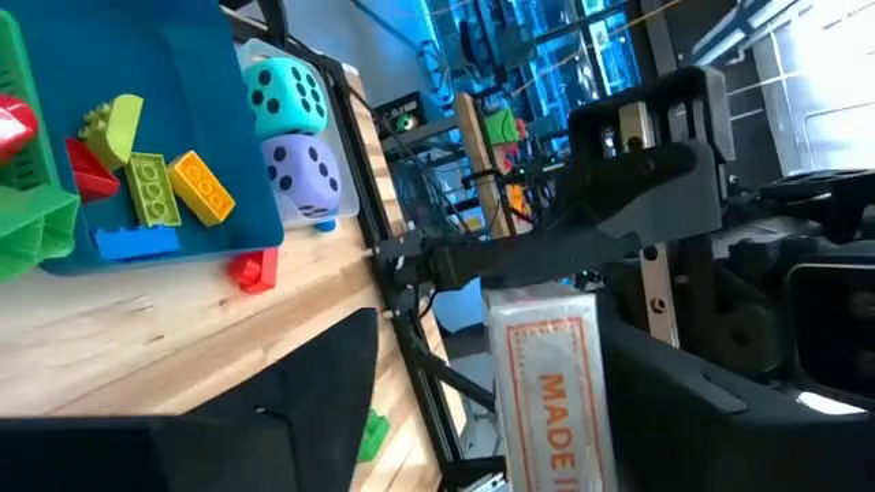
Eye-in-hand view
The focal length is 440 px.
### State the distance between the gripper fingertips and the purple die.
Roughly 0.414 m

